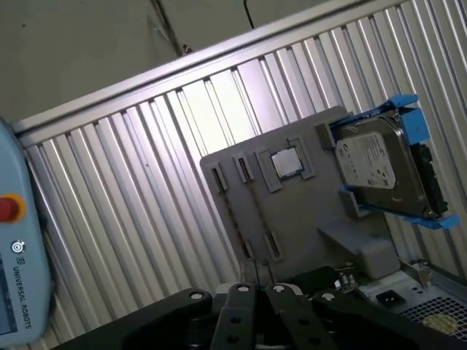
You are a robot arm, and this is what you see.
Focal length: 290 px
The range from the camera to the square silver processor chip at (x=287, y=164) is 37.1cm.
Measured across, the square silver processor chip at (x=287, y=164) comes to 3.4cm.
